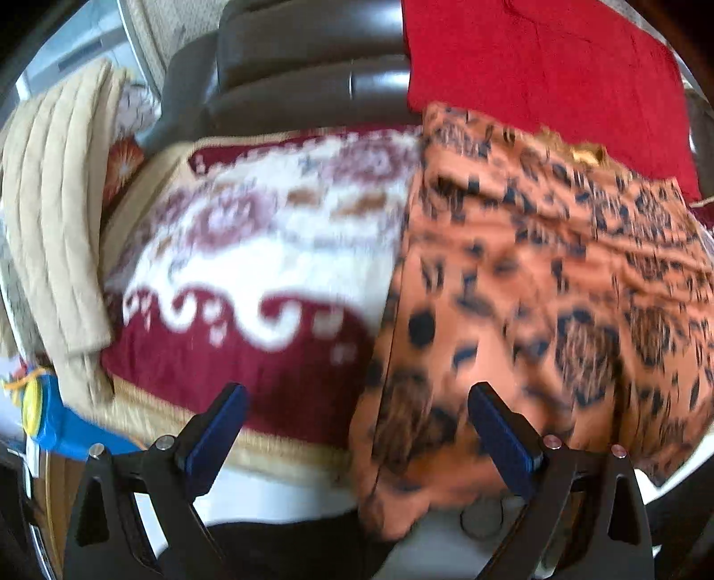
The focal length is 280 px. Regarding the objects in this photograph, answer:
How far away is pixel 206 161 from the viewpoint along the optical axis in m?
0.433

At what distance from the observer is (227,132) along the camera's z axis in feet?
1.598

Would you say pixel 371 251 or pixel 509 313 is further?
pixel 371 251

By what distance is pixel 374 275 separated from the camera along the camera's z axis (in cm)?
20.6

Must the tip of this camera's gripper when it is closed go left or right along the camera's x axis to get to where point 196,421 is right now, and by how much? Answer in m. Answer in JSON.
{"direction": "left", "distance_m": 0.055}

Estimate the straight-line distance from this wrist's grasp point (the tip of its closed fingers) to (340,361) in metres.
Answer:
0.051

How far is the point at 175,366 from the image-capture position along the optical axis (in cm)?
20.6

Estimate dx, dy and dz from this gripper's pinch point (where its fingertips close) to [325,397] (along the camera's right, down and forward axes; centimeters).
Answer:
(-2.0, 2.6, 4.4)

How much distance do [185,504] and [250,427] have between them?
14.9 centimetres

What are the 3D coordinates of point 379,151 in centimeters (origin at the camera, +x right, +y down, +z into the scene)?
(3.3, -21.1, 32.8)

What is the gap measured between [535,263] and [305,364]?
181 mm

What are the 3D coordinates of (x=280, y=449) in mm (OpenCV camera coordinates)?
(-54, 103, 172)

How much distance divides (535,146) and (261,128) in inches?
20.37

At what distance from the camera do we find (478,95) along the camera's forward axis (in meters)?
0.348

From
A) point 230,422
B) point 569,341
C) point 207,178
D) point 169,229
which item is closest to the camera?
point 230,422

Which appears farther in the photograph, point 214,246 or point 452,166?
point 214,246

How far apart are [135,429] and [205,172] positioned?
459 millimetres

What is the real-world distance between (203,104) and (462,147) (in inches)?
26.37

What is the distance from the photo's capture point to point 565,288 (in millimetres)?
155

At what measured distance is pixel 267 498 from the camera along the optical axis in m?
0.164

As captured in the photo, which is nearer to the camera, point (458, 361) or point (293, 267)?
point (458, 361)

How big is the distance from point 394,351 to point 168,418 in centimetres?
22.3

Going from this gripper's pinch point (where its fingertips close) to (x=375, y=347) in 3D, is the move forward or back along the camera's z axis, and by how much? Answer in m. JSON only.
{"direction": "forward", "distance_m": 0.033}

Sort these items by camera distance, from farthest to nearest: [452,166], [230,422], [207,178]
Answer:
[207,178], [452,166], [230,422]

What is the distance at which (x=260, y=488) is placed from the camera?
169 millimetres

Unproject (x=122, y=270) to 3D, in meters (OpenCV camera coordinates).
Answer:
(-0.355, -0.056, 0.303)

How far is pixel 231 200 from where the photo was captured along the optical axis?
0.319 metres
